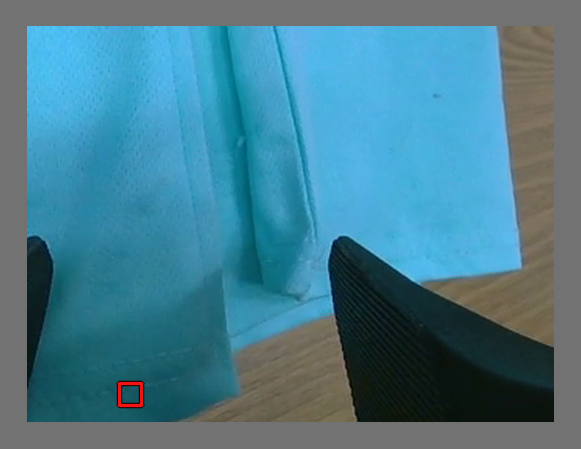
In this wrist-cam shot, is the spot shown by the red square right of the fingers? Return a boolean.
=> false
